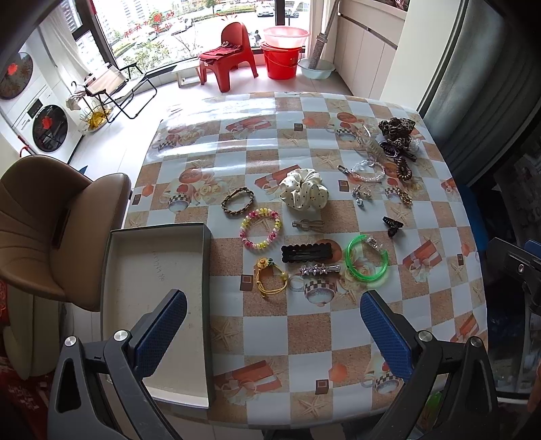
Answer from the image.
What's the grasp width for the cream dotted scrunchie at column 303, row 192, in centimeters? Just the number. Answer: 7.5
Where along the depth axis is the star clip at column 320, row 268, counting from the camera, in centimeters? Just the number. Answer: 31.6
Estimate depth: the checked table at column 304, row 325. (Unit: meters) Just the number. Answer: 0.292
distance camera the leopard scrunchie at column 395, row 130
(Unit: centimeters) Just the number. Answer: 38.5
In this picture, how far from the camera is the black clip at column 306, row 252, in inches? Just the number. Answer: 13.0
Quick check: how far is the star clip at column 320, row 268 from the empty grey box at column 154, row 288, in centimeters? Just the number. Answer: 28.1
